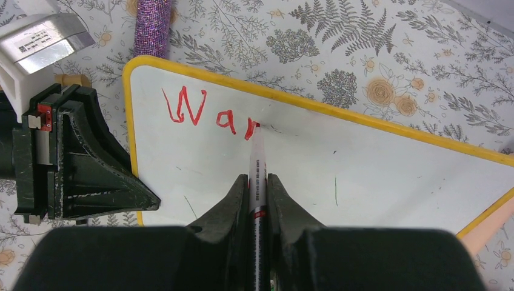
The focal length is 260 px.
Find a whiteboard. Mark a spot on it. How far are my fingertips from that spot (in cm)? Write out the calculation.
Where the fingertips would meet: at (257, 180), depth ~ 14.9 cm
Whiteboard: at (367, 177), depth ~ 20.6 cm
Ahead = object depth - fingertip depth = 20.6 - 14.9 = 5.7 cm
Right of the fingertips ~ 8.6 cm
Down from the fingertips ~ 0.4 cm
Distance = sqrt(ahead**2 + right**2 + down**2) = sqrt(5.7**2 + 8.6**2 + 0.4**2) = 10.3 cm
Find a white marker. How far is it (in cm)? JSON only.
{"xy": [257, 274], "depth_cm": 8.7}
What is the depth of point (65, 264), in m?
0.03
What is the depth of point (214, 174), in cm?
22.7
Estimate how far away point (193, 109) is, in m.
0.19
